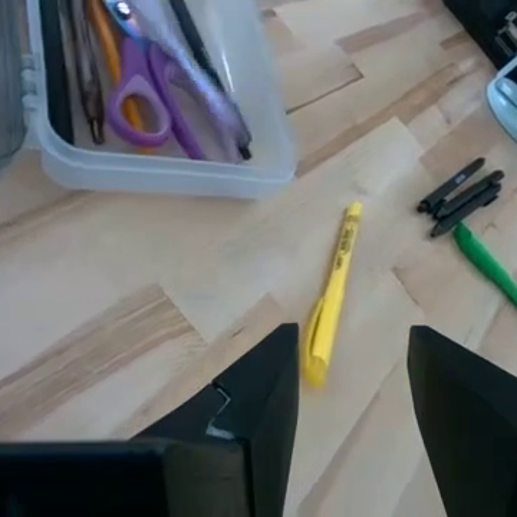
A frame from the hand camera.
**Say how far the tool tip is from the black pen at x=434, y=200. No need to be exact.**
About 30 centimeters.

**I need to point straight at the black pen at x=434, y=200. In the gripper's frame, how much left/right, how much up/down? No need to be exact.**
Shift 9 centimeters to the right and 3 centimeters down.

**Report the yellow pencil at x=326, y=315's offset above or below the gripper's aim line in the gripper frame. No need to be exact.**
Move 7 centimeters down.

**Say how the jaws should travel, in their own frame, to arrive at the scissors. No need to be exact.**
10 centimeters to the left, 7 centimeters up and 19 centimeters forward.

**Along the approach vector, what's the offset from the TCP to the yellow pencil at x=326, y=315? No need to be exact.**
Around 15 centimeters forward.

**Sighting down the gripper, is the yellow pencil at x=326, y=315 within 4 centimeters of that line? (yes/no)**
no

